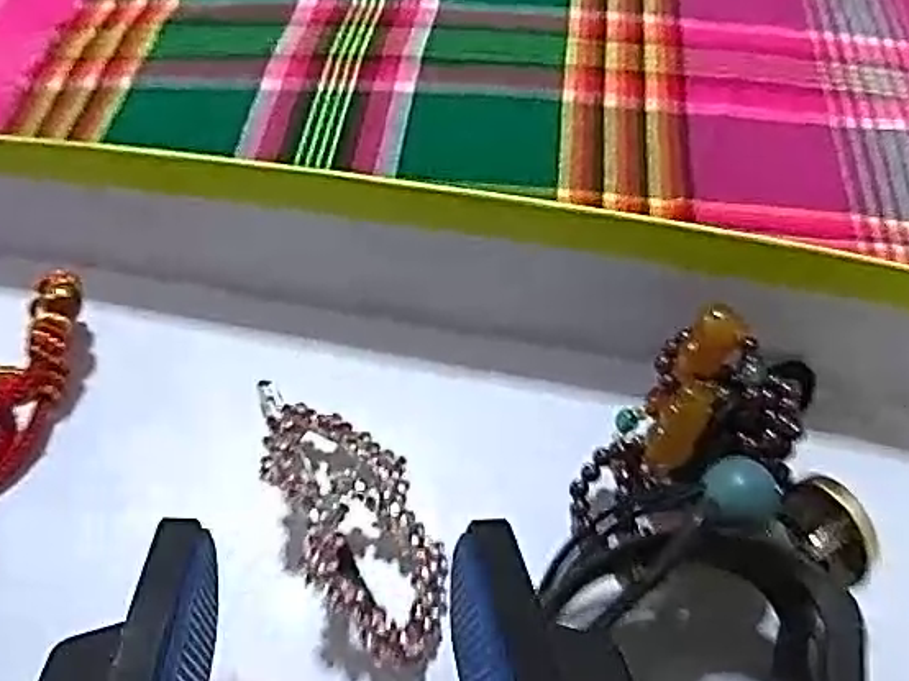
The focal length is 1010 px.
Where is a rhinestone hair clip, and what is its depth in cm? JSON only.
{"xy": [351, 529], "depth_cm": 17.0}
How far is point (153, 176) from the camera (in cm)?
19.7
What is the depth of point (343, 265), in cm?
19.4
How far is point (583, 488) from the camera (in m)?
0.16
